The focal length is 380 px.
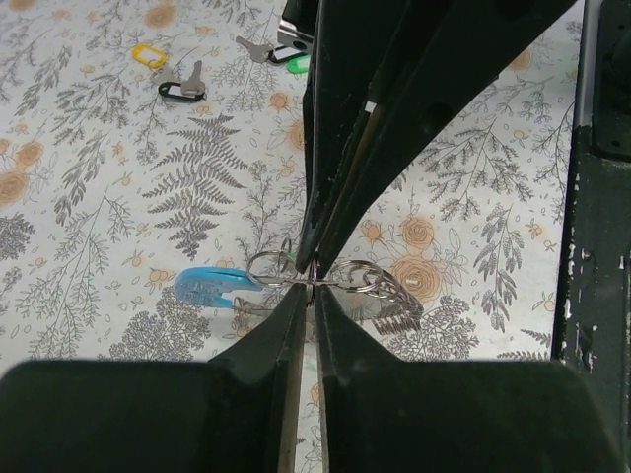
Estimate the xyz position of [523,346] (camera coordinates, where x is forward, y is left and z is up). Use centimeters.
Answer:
(28.3, -15.3, -7.8)

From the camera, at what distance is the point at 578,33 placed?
1.268ft

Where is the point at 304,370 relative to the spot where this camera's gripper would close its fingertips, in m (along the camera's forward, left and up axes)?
(0.142, 0.007, -0.079)

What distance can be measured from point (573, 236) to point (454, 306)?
11.6 cm

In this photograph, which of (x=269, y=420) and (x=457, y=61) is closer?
(x=269, y=420)

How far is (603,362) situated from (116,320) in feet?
1.244

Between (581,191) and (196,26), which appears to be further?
(196,26)

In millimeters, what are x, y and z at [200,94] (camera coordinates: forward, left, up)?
(399, 123, 155)

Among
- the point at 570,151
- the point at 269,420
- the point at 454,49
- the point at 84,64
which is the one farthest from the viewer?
the point at 84,64

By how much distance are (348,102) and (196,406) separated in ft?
0.297

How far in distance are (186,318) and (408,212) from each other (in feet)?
0.681

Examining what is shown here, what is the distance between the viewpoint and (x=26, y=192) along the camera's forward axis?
379 millimetres

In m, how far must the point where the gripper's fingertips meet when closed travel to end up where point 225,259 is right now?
0.198

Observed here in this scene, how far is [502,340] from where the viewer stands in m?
0.286

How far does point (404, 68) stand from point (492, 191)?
10.55 inches

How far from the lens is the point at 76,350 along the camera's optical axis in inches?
12.39

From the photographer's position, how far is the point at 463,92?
0.096m

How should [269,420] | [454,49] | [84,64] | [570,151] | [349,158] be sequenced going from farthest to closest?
[84,64], [570,151], [349,158], [454,49], [269,420]

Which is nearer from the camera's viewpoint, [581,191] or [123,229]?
[581,191]

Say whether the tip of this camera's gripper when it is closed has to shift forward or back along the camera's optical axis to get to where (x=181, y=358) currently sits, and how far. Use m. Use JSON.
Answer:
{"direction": "forward", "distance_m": 0.155}

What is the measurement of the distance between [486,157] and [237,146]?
23.4cm

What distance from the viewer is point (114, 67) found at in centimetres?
43.2

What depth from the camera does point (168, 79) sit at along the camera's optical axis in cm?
41.6

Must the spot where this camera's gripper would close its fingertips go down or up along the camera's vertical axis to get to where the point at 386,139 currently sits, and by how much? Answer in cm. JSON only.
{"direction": "up", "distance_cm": 4.8}

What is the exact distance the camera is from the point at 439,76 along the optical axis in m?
0.094

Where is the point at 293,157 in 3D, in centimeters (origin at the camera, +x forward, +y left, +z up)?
(36.5, 2.3, 8.0)

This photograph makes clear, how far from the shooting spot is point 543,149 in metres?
0.342
